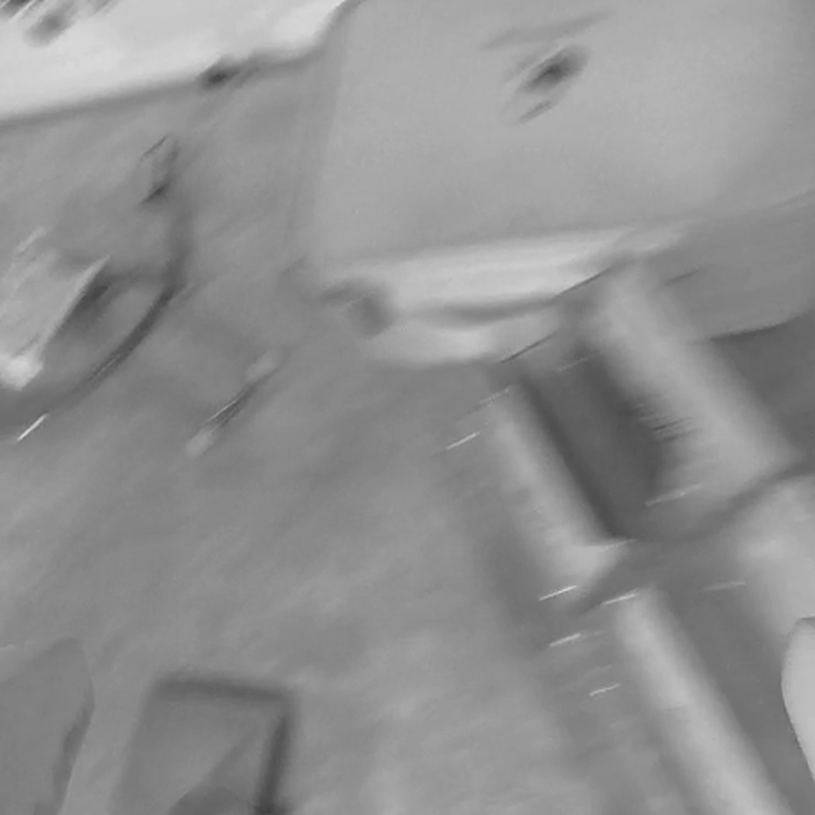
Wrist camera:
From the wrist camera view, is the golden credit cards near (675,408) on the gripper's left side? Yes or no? no
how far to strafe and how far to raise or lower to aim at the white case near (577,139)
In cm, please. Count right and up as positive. (6.7, 4.4)
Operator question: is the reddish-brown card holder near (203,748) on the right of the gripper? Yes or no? no
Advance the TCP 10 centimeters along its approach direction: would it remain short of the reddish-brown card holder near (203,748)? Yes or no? yes
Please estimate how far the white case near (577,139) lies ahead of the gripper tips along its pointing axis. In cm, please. 25.5
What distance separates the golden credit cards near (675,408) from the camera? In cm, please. 23.3
